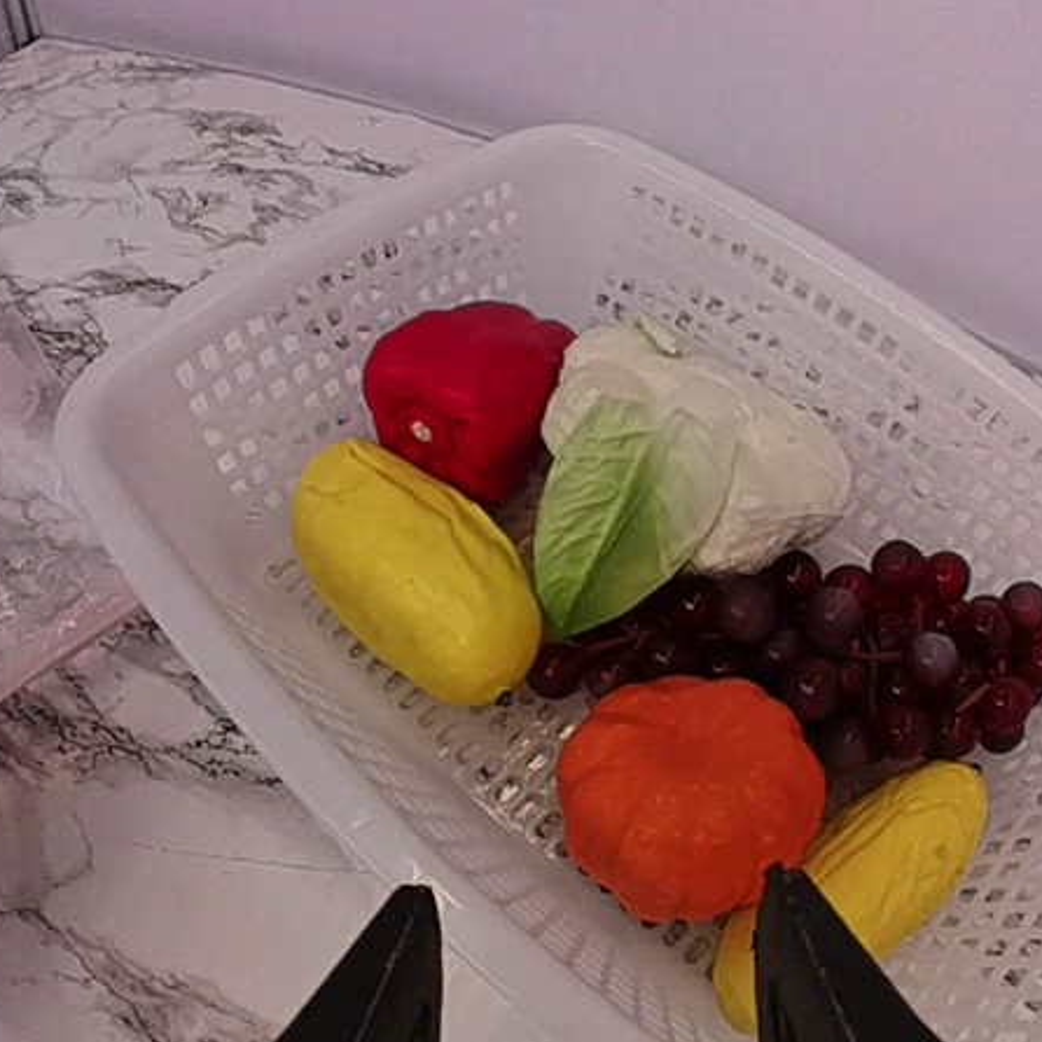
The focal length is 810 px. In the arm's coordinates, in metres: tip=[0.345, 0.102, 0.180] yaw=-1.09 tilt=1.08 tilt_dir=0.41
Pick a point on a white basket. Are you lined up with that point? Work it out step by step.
White basket: at (188, 438)
Going straight down, the gripper lands at: (548, 958)
Gap right in the picture ≈ -0.125 m
Gap up in the picture ≈ 0.161 m
Picture right, in the arm's axes = (cos(yaw), sin(yaw)) = (cos(-1.09), sin(-1.09)) = (0.462, -0.887)
Picture up, in the arm's axes = (-sin(yaw), cos(yaw)) = (0.887, 0.462)
Move = gap right * picture right + gap up * picture up = -0.125 * (0.462, -0.887) + 0.161 * (0.887, 0.462) = (0.085, 0.185) m
Goal = tip + move = (0.345, 0.102) + (0.085, 0.185) = (0.430, 0.287) m
Distance to move = sqrt(0.085^2 + 0.185^2) = 0.204 m
Lined up (within 0.02 m)? 0.204 >= 0.02, so no
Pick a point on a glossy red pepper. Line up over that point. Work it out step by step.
Glossy red pepper: at (456, 384)
Going straight down, the gripper lands at: (548, 958)
Gap right in the picture ≈ -0.031 m
Gap up in the picture ≈ 0.187 m
Picture right, in the arm's axes = (cos(yaw), sin(yaw)) = (cos(-1.09), sin(-1.09)) = (0.462, -0.887)
Picture up, in the arm's axes = (-sin(yaw), cos(yaw)) = (0.887, 0.462)
Move = gap right * picture right + gap up * picture up = -0.031 * (0.462, -0.887) + 0.187 * (0.887, 0.462) = (0.152, 0.114) m
Goal = tip + move = (0.345, 0.102) + (0.152, 0.114) = (0.497, 0.216) m
Distance to move = sqrt(0.152^2 + 0.114^2) = 0.190 m
Already lined up (within 0.02 m)? 0.190 >= 0.02, so no
